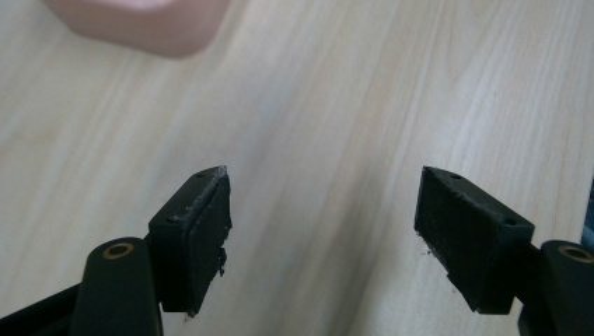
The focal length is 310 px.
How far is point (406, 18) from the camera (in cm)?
15.4
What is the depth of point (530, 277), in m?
0.07
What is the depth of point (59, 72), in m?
0.15
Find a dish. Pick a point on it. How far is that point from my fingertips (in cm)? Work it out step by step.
Where the fingertips would meet: pixel (323, 188), depth: about 11.4 cm
Dish: pixel (139, 24), depth: about 13.0 cm
Ahead = object depth - fingertip depth = 13.0 - 11.4 = 1.6 cm
Right of the fingertips: about -7.7 cm
Down from the fingertips: about -6.9 cm
Total distance = sqrt(ahead^2 + right^2 + down^2) = sqrt(1.6^2 + (-7.7)^2 + (-6.9)^2) = 10.5 cm
